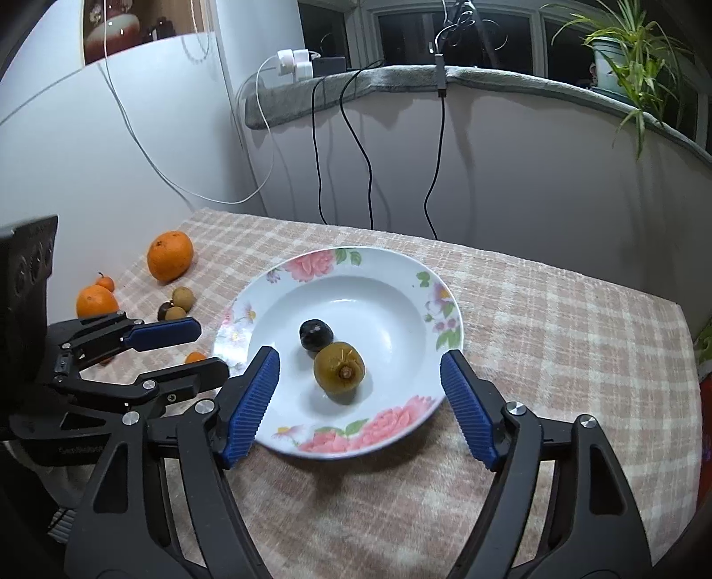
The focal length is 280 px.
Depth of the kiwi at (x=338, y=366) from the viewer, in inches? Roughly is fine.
6
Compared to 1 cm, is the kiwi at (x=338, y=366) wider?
Yes.
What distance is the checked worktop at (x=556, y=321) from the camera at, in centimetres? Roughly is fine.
19
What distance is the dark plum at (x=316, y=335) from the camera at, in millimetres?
189
